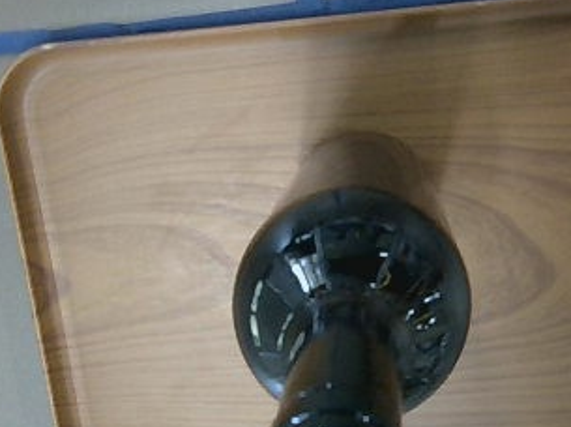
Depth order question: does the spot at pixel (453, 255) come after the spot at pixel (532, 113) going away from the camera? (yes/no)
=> No
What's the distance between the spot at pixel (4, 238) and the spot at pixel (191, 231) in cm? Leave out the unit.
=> 9.1
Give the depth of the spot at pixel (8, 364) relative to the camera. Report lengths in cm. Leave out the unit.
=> 44.5
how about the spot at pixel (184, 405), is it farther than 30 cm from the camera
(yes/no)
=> Yes
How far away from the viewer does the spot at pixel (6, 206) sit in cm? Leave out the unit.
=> 42.4
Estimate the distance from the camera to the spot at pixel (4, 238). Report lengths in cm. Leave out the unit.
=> 42.8
